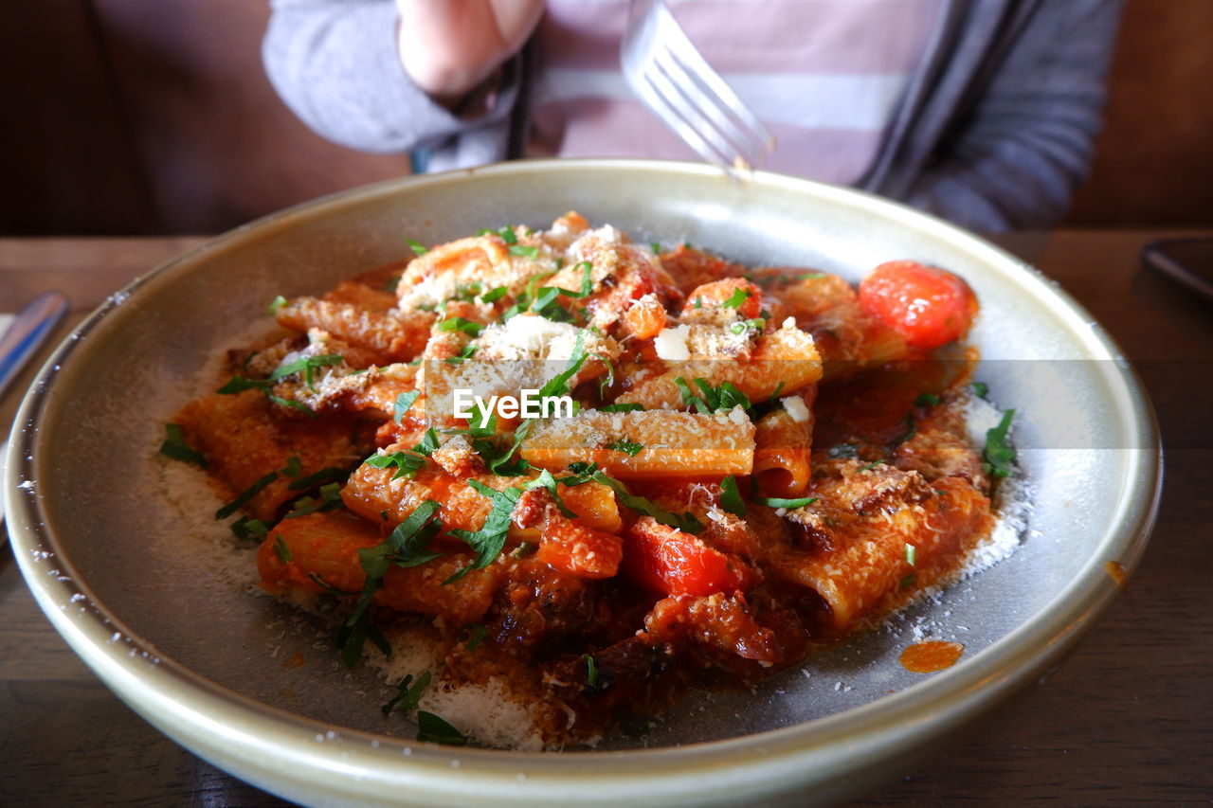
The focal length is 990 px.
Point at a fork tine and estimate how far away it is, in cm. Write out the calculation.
Pixel: (711, 112)
Endpoints: (658, 55), (757, 160)
Size in the image = √((757 − 658)² + (160 − 55)²) = 144 px
Physical size ≈ 4.2 cm
Depth = focal length × physical size ÷ size in the image = 990 × 4.2 ÷ 144 = 28.9 cm
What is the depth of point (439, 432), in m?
0.21
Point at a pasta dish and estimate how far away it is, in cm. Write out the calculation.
Pixel: (598, 467)
Endpoints: (161, 449), (1010, 455)
Size in the image = √((1010 − 161)² + (455 − 449)²) = 849 px
Physical size ≈ 17.8 cm
Depth = focal length × physical size ÷ size in the image = 990 × 17.8 ÷ 849 = 20.8 cm
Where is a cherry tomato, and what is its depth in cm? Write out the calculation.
Pixel: (680, 563)
Endpoints: (624, 547), (752, 583)
Size in the image = √((752 − 624)² + (583 − 547)²) = 133 px
Physical size ≈ 2.5 cm
Depth = focal length × physical size ÷ size in the image = 990 × 2.5 ÷ 133 = 18.6 cm
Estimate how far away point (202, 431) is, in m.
0.23
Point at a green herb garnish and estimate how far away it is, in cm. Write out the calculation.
Pixel: (490, 528)
Endpoints: (449, 583), (507, 488)
Size in the image = √((507 − 449)² + (583 − 488)²) = 111 px
Physical size ≈ 2.1 cm
Depth = focal length × physical size ÷ size in the image = 990 × 2.1 ÷ 111 = 18.7 cm
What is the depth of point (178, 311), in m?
0.25
